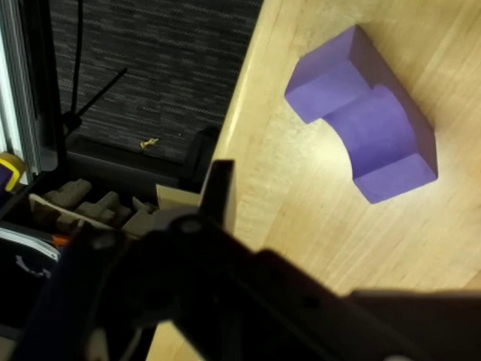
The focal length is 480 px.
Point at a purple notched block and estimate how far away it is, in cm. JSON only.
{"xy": [347, 91], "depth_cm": 20.9}
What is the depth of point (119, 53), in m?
1.47
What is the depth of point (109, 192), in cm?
153.1
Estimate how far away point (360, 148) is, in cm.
24.3
